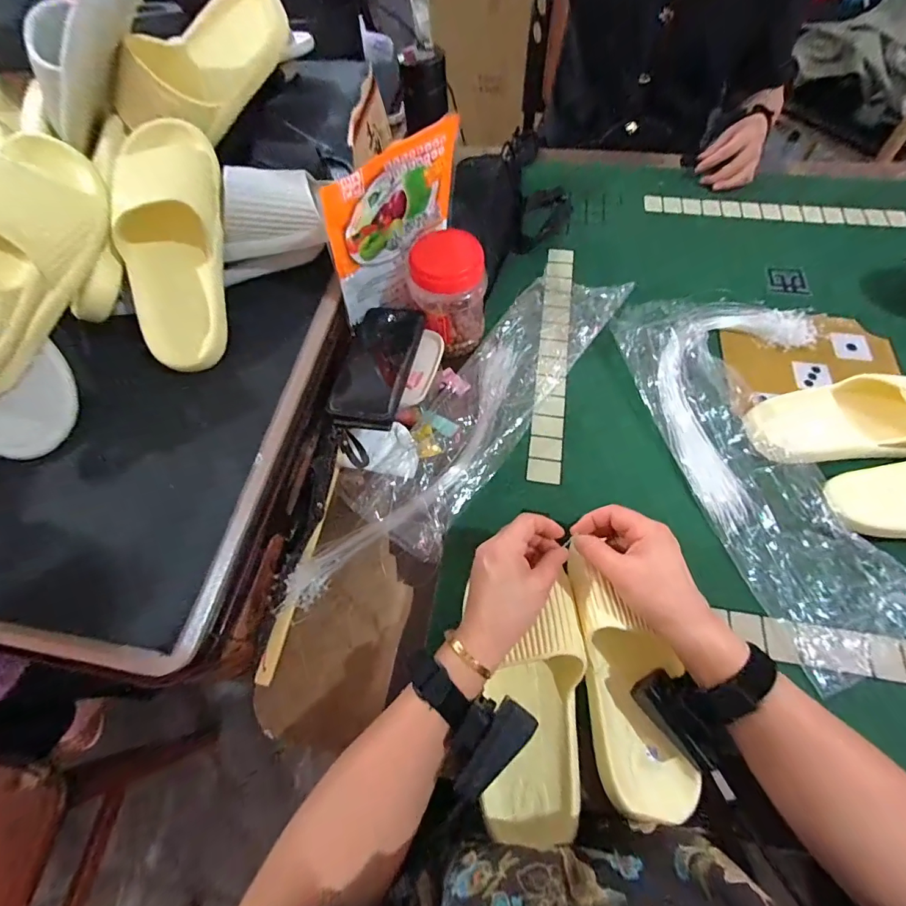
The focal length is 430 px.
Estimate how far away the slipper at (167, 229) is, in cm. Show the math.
Opposite edges: (164, 118), (175, 370)
Real size parallel to the image plane ≈ 25.0 cm
Size in pixels = √((175 - 164)² + (370 - 118)²) = 252 px
Distance = focal length · real size / size in pixels = 430 · 25.0 / 252 = 42.7 cm
